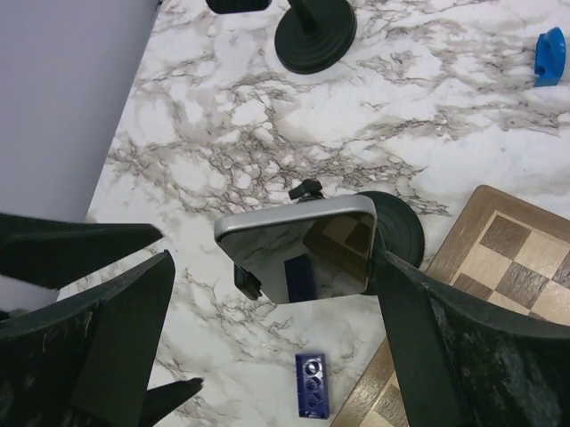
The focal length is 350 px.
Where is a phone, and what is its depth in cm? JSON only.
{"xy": [298, 250], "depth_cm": 18.1}
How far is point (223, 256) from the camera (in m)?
0.461
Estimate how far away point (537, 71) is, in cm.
34.2
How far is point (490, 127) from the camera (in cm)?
35.4
